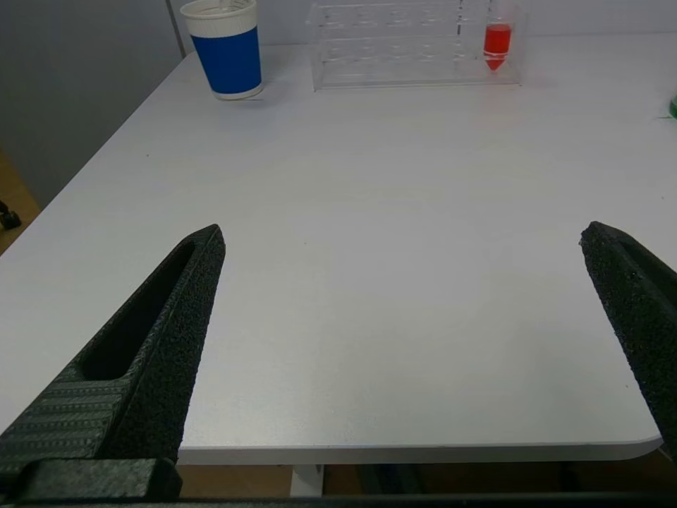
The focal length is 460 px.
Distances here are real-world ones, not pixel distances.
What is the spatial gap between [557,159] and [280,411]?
0.302 m

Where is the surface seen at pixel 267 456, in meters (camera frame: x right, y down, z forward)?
(-0.033, 0.097, 0.220)

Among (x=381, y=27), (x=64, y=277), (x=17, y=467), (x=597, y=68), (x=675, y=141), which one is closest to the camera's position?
(x=17, y=467)

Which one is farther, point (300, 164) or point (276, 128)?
point (276, 128)

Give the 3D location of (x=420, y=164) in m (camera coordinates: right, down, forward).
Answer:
(0.071, -0.076, 0.386)

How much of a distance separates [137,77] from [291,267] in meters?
0.679

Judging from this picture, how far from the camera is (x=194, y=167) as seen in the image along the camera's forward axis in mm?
416

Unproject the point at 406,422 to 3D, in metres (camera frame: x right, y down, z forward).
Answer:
(0.033, 0.081, 0.218)

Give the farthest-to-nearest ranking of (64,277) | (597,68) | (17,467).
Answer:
1. (597,68)
2. (64,277)
3. (17,467)

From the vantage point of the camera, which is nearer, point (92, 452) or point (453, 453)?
point (92, 452)

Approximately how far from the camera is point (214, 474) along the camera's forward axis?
0.252 m

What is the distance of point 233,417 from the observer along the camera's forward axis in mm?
231

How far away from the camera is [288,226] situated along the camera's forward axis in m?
0.340

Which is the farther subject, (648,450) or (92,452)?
(648,450)

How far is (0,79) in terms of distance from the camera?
33.96 inches

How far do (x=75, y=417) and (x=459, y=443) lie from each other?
0.178m

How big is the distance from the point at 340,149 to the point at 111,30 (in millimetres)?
572

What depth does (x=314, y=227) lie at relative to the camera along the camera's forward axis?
337 millimetres

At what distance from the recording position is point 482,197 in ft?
1.127

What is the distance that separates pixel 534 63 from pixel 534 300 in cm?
39.1

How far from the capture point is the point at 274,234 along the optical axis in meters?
0.334

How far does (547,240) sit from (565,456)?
146 millimetres

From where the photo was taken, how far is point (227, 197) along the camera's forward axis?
0.376 metres
